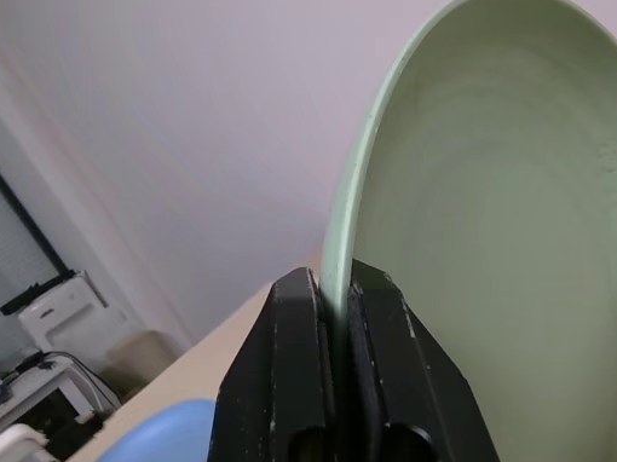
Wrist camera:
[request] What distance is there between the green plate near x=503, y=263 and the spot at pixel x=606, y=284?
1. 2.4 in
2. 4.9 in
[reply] 1. 2.4 in
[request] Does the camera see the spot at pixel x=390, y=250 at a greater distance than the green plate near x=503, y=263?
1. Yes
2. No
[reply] 2. No
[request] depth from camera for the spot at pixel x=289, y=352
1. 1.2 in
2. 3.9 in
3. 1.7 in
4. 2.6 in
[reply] 4. 2.6 in
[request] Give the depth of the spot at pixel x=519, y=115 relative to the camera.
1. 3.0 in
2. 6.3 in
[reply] 2. 6.3 in
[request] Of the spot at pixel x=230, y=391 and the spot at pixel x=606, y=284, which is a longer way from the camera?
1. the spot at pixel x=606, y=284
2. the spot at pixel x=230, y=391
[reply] 1. the spot at pixel x=606, y=284
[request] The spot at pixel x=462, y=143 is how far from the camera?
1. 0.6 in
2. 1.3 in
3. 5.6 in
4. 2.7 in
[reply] 3. 5.6 in
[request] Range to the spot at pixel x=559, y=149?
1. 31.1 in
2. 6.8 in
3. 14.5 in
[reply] 2. 6.8 in
